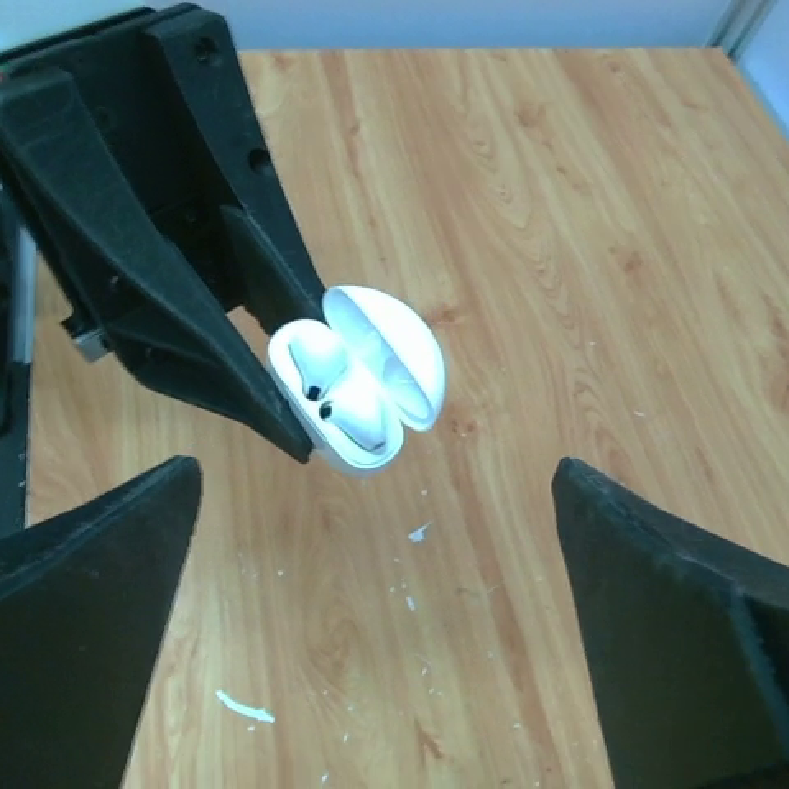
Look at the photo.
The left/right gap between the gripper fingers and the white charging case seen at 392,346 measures 0.004m to the right.
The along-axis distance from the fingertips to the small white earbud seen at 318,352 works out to 0.041m.
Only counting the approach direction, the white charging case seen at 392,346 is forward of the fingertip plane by 0.038m.
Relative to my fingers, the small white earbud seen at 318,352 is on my left.
